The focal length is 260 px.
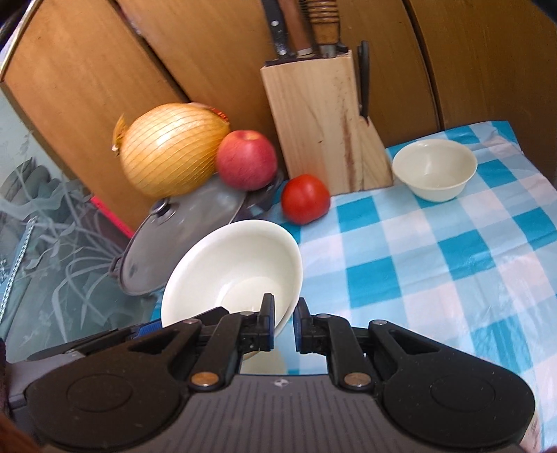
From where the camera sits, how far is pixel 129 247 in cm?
43.2

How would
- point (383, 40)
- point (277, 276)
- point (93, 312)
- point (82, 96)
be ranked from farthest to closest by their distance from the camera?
1. point (93, 312)
2. point (82, 96)
3. point (383, 40)
4. point (277, 276)

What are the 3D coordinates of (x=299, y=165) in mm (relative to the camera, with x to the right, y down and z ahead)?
(27, -111, 367)

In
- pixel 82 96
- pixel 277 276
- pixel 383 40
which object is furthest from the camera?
pixel 82 96

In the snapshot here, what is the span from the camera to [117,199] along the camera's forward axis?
551 mm

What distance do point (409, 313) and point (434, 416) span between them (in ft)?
0.69

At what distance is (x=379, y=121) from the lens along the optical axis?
0.38 metres

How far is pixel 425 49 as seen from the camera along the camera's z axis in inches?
10.61

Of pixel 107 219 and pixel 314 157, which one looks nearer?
pixel 314 157

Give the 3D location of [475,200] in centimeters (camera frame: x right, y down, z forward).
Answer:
(25.1, -5.4, 26.3)

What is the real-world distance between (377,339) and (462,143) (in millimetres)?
422

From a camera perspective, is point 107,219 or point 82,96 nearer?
point 82,96

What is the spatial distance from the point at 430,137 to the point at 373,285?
0.975 ft

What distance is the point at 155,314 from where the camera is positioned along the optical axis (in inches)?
15.84

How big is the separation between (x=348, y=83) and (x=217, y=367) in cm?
30.8

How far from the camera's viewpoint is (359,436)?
0.04 meters

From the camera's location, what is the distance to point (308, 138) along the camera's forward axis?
1.083 ft

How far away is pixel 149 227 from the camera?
39.1 cm

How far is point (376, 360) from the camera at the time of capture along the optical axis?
7.7 centimetres

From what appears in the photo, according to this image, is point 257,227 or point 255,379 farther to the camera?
point 257,227

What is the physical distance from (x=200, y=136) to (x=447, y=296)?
35.1 cm

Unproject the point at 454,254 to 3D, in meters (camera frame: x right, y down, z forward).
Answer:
(0.189, 0.013, 0.237)

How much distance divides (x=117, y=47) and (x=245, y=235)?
42.9 centimetres
